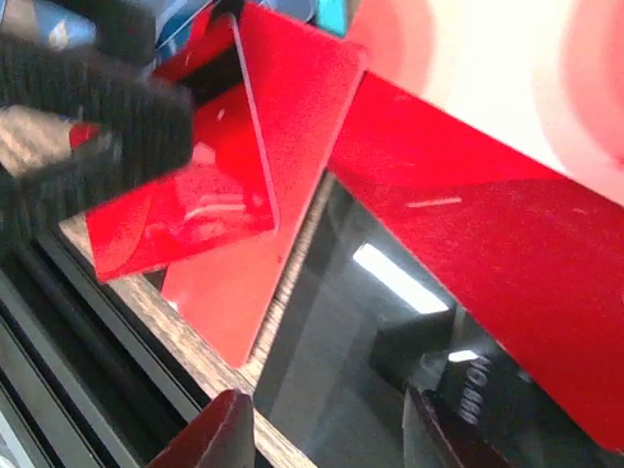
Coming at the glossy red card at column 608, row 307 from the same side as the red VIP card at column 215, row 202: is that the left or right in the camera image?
Left.
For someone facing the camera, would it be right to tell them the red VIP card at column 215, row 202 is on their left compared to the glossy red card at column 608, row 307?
No.
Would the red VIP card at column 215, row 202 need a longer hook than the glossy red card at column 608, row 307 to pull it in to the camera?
Yes.
